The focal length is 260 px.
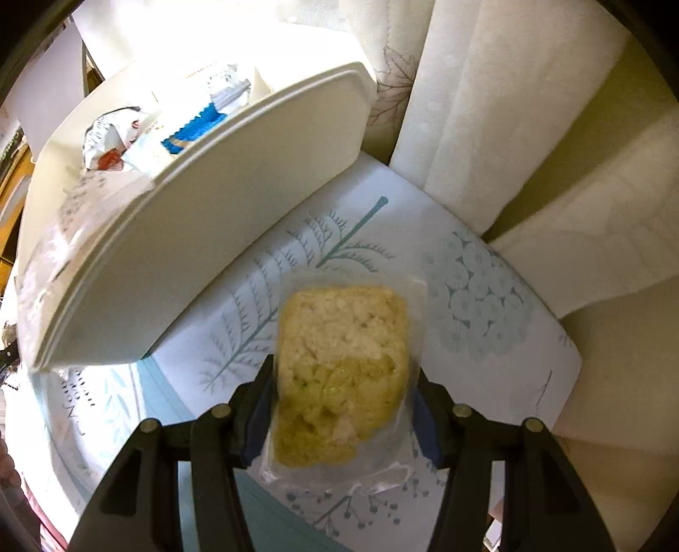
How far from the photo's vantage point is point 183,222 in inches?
3.24

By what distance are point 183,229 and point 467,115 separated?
0.14 meters

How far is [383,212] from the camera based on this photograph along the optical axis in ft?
0.51

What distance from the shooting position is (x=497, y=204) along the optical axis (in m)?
0.12

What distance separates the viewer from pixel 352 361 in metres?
0.10

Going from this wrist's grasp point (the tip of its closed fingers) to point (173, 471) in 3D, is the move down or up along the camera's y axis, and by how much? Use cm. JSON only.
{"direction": "down", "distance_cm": 2.1}

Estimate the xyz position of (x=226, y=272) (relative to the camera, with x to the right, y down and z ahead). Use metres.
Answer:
(-0.068, -0.011, 0.144)

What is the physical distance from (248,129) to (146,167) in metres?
0.14

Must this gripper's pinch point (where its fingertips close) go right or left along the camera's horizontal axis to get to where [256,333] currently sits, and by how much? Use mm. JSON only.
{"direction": "left", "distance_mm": 47}

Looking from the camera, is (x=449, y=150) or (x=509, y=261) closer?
(x=449, y=150)

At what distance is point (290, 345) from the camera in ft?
0.32

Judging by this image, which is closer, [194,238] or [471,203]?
[194,238]

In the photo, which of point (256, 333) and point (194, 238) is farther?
point (256, 333)

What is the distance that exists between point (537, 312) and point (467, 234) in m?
0.07

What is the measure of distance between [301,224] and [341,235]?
25 millimetres

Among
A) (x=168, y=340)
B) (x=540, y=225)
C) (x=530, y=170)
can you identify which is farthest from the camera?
(x=168, y=340)

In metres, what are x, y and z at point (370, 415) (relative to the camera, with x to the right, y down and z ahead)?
(0.011, 0.046, 0.090)

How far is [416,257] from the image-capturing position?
14.6 centimetres

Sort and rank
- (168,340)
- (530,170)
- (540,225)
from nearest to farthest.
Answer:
(530,170)
(540,225)
(168,340)

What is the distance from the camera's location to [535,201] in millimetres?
100

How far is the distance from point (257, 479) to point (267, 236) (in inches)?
5.64

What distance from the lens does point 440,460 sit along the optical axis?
0.06 m

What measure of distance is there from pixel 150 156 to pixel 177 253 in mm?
132

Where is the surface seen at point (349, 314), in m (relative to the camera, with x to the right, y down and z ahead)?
(0.003, 0.009, 0.101)

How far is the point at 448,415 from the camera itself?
0.245 feet

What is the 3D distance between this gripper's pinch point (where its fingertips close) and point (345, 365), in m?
0.04

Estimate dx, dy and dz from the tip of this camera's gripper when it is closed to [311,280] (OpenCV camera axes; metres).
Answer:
(-0.017, -0.042, 0.010)
